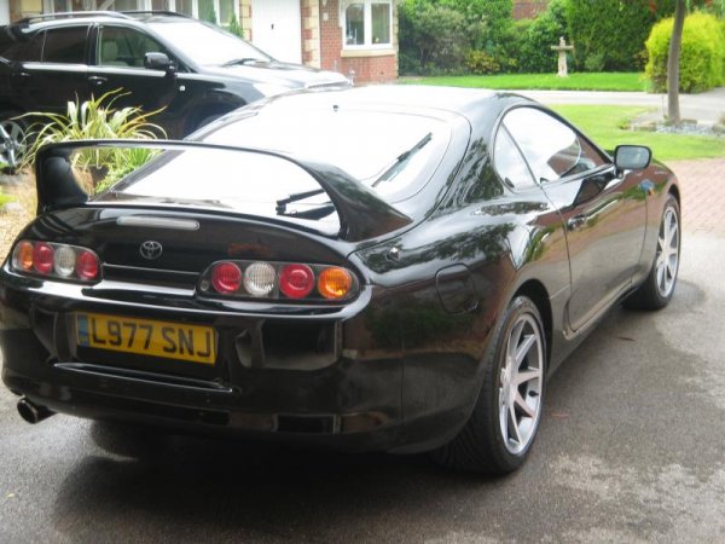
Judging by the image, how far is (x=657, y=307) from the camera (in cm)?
659

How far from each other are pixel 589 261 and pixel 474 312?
141cm

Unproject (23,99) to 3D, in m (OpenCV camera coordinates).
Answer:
(-3.74, -1.90, 11.79)

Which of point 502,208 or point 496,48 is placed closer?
point 502,208

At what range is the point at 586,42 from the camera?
110 feet

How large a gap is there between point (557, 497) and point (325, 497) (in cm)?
85

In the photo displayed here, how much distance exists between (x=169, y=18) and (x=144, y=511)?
30.0 feet

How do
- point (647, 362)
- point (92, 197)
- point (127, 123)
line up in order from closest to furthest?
1. point (92, 197)
2. point (647, 362)
3. point (127, 123)

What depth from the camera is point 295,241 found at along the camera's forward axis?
3.40 meters

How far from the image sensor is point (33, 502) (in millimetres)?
3879

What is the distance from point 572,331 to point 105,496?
7.07 ft

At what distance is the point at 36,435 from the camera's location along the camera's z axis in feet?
15.0

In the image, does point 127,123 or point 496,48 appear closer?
point 127,123

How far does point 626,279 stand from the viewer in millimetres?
5695

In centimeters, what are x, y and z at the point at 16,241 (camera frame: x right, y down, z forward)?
(-126, -11, 390)

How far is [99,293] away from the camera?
3576 mm

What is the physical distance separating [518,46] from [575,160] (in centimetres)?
3188

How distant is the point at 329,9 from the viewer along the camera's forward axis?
31422 millimetres

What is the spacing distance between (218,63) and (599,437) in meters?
7.91

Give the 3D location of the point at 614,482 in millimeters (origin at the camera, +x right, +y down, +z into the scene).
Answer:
(948, 793, 4020)

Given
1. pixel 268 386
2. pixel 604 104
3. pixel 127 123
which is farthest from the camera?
pixel 604 104

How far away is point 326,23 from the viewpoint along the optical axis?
1240 inches

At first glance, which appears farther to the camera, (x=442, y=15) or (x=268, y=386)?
(x=442, y=15)
